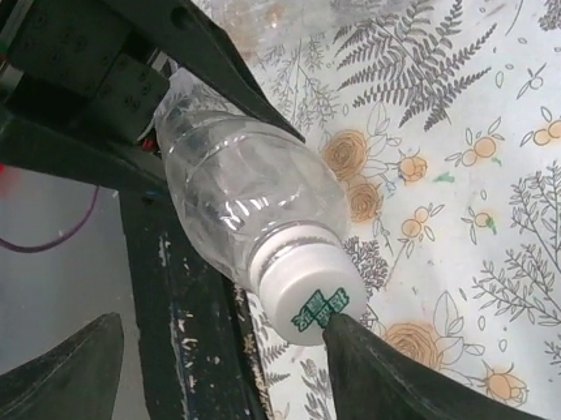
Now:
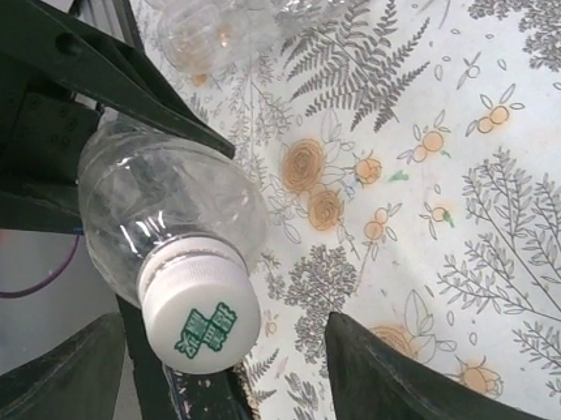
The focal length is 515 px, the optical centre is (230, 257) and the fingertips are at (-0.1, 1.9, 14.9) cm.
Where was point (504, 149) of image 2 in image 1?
[558, 163]
